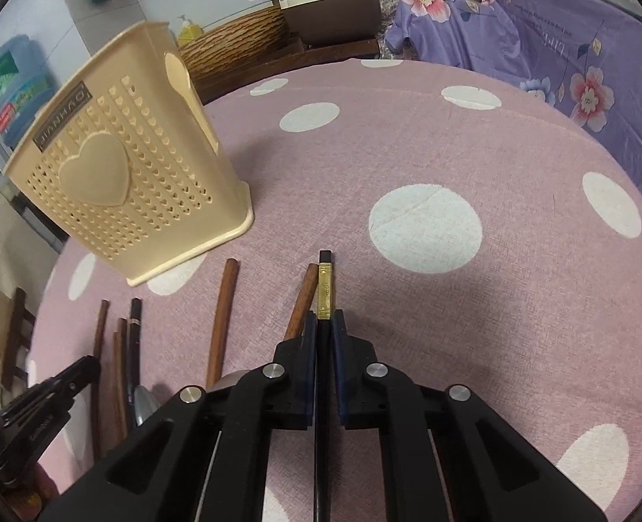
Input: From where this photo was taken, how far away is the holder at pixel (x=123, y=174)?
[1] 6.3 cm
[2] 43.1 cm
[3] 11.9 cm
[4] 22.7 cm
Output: [3] 11.9 cm
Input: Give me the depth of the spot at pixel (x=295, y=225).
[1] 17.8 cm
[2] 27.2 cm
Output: [1] 17.8 cm
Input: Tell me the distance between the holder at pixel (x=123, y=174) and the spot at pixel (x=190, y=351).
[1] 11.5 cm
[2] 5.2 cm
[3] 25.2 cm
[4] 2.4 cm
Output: [1] 11.5 cm
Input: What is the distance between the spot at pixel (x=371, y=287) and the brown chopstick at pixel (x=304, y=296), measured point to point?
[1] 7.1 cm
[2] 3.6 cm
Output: [2] 3.6 cm
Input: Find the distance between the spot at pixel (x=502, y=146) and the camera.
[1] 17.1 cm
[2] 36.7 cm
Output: [1] 17.1 cm
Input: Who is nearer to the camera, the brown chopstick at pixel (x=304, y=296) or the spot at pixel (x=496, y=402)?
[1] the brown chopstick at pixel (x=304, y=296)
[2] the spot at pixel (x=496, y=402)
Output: [2] the spot at pixel (x=496, y=402)
